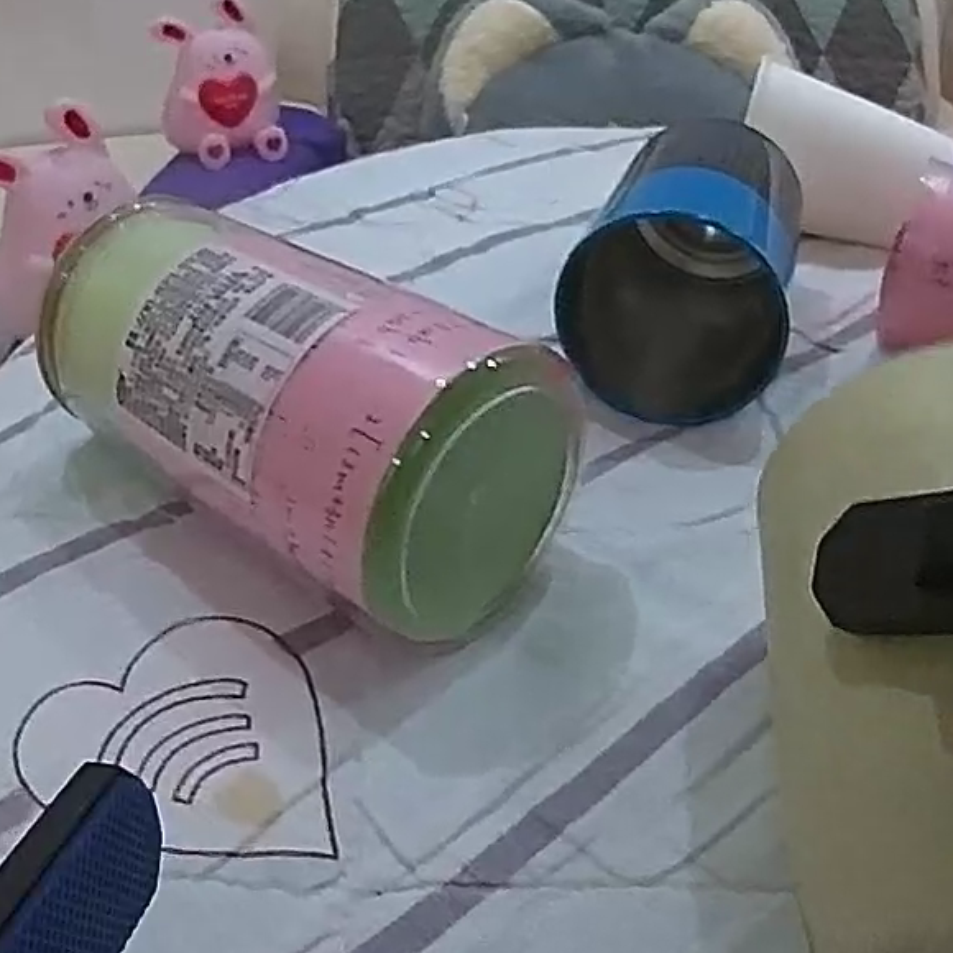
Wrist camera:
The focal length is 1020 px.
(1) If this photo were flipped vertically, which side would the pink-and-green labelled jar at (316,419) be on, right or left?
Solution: Left.
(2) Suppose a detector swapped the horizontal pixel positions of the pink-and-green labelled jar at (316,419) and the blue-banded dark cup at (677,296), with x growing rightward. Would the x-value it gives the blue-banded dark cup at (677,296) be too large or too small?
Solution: Too small.
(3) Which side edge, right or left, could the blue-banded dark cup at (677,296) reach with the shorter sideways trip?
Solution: Right.
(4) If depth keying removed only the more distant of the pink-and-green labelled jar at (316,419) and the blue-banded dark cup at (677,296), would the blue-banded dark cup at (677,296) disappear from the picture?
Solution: Yes.
